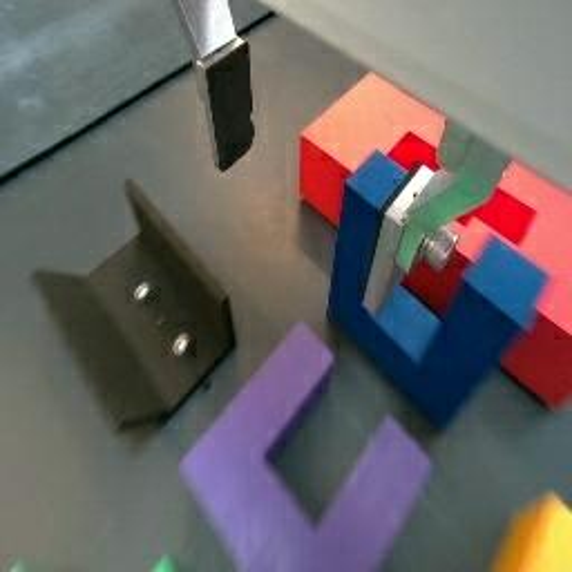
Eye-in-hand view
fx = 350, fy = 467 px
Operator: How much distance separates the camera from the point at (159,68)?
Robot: 41.1 cm.
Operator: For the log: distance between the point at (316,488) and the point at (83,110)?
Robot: 36.7 cm.
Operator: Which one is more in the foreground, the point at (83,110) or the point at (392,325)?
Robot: The point at (392,325).
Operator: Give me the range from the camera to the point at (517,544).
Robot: 18.2 cm.
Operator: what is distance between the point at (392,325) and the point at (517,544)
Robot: 10.7 cm.
